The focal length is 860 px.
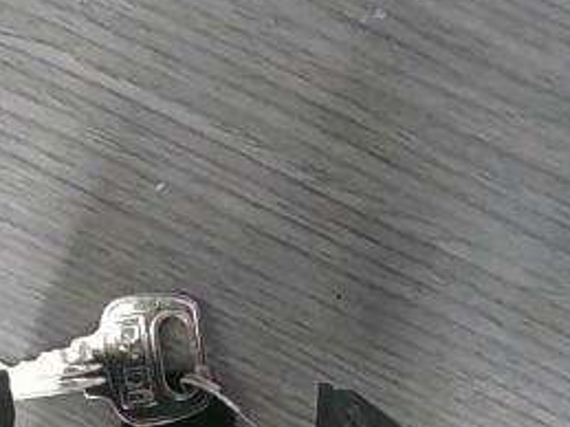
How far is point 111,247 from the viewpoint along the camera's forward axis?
161 mm

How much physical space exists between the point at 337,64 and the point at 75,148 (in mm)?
50

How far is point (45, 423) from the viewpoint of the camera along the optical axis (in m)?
0.16

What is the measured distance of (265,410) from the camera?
163mm

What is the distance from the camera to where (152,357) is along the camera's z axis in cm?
15.9

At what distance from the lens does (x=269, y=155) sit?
16.0 cm

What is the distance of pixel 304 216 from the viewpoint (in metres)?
0.16

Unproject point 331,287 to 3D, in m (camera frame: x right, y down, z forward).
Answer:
(0.008, 0.014, 0.162)

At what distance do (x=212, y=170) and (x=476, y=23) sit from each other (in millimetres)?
52

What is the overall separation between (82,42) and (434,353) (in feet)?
0.28

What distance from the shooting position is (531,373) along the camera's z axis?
163mm

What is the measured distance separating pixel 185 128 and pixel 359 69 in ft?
0.11

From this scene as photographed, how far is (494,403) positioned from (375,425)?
50 millimetres

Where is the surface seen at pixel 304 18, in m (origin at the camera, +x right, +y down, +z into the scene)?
(0.003, -0.034, 0.158)

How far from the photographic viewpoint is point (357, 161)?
0.16 meters

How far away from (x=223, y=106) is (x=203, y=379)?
50 mm

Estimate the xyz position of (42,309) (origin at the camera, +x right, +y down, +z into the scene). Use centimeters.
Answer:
(-4.7, 1.8, 16.2)

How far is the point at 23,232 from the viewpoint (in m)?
0.16
